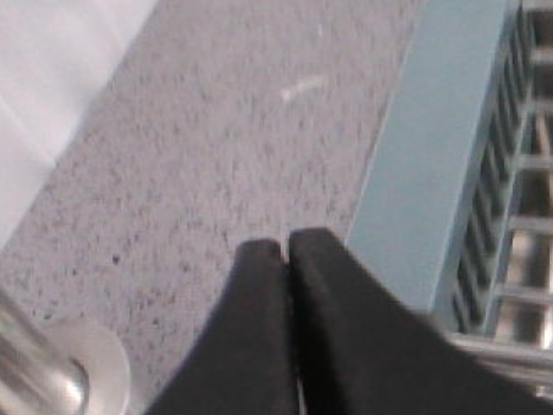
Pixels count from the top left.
Report the depth value at pixel (491, 98). A rough figure will do. Don't use digits. Answer: Thirty-three centimetres
Say which is nearer to the lens: pixel (168, 106) or pixel (461, 227). Answer: Pixel (461, 227)
From the camera's point of view, is pixel (12, 311) or pixel (325, 388) farther away? Answer: Pixel (12, 311)
